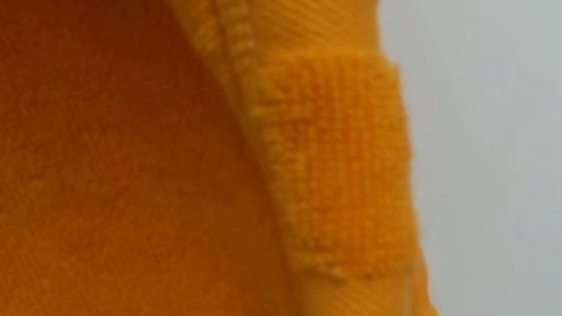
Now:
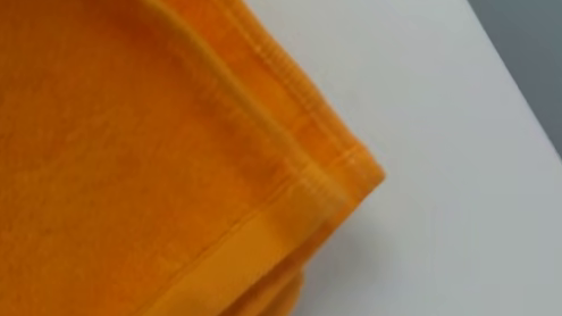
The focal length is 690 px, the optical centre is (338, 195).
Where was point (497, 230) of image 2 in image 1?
out of view
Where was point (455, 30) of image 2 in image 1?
out of view
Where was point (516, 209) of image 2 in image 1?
out of view
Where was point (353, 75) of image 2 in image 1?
[517, 89]
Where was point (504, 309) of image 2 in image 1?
out of view
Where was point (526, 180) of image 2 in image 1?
out of view
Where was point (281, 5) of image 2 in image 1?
out of view
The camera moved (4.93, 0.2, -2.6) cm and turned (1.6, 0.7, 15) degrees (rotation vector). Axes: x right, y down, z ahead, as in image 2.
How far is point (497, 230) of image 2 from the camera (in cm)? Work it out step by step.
Match in image 1: out of view, so can't triangulate
Depth: about 36.0 cm
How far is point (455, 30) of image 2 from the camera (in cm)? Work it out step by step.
Match in image 1: out of view, so can't triangulate
Depth: about 33.7 cm
